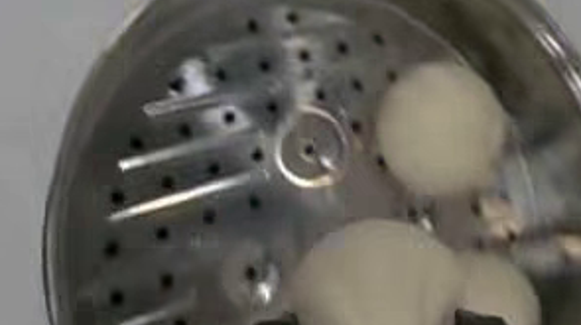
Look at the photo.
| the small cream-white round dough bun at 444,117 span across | 0.070 metres |
